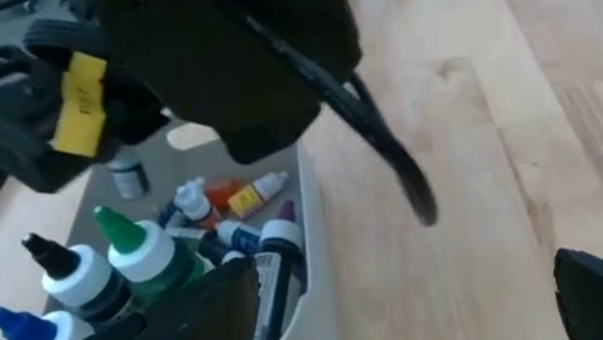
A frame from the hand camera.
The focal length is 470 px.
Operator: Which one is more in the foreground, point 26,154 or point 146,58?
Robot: point 146,58
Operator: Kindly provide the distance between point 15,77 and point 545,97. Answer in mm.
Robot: 314
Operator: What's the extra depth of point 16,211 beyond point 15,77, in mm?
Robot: 300
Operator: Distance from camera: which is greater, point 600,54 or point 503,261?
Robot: point 600,54
